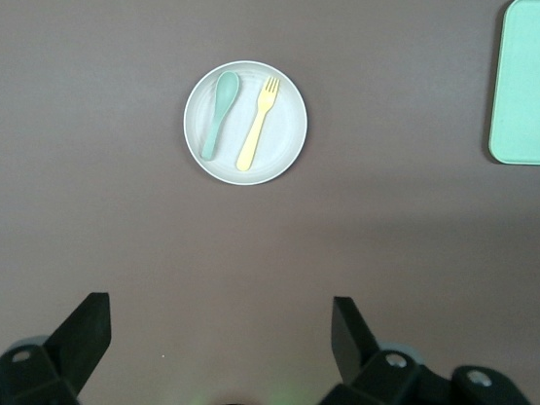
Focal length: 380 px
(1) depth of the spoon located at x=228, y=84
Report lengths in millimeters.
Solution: 610 mm
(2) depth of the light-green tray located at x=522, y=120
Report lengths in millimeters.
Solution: 610 mm
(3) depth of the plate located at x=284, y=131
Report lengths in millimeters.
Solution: 629 mm
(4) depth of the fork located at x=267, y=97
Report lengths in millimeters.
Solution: 619 mm
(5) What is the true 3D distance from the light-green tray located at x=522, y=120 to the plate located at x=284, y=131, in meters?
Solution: 0.387 m
